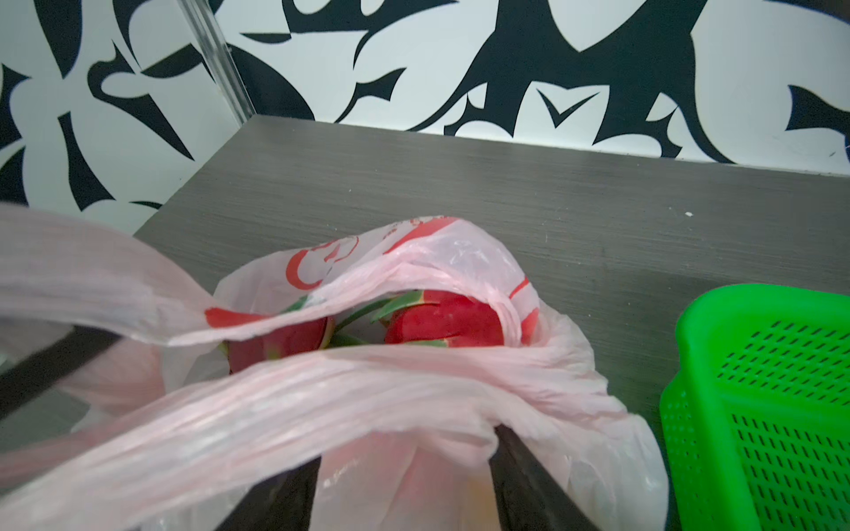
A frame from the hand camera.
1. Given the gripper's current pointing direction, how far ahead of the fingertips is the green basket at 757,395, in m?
0.109
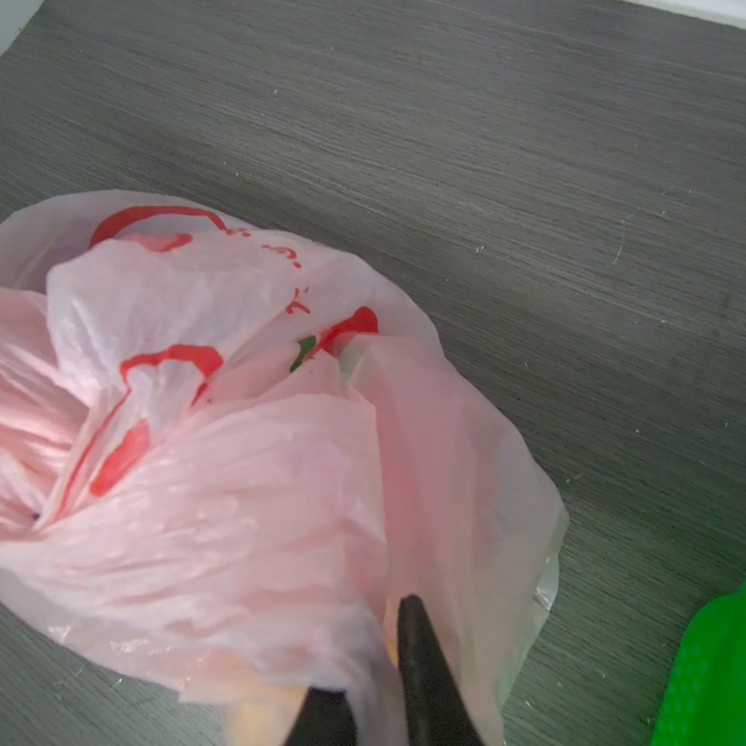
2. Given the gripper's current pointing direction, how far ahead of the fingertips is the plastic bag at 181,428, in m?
0.021
